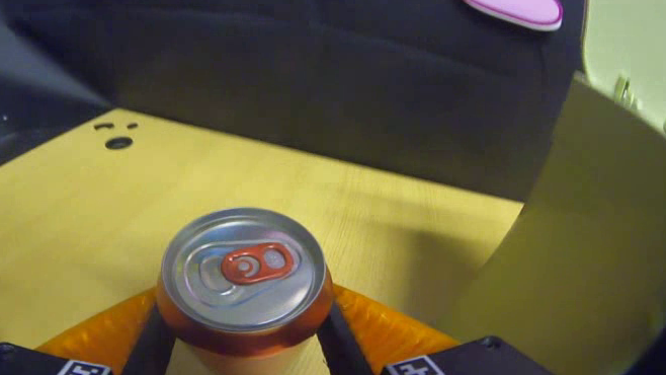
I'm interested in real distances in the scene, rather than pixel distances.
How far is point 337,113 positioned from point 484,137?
9.32 inches

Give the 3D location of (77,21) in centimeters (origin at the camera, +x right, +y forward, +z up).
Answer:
(-44.9, 37.9, 34.4)

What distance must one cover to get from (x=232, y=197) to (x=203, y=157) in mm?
130

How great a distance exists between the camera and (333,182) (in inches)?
20.68

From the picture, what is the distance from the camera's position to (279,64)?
0.437 m

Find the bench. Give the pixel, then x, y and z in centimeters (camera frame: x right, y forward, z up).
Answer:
(50, 223), at (-36.2, 30.5, -6.9)

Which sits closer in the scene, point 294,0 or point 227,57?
point 294,0

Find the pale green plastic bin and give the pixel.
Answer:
(596, 243)

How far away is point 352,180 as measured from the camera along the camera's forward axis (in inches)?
21.13

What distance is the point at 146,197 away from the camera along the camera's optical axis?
409 mm

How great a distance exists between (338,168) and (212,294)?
18.91 inches

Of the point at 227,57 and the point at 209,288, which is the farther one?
the point at 227,57

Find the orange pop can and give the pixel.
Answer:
(242, 294)

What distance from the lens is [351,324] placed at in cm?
11.2

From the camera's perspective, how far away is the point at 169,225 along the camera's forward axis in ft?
1.229

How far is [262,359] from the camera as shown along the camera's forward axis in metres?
0.097

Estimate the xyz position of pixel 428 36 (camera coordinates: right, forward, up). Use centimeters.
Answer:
(13.4, 35.9, 20.5)

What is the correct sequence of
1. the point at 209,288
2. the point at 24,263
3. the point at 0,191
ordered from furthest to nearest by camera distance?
the point at 0,191 > the point at 24,263 > the point at 209,288

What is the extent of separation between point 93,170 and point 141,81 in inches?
8.79

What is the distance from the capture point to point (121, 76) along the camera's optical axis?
1.638 feet
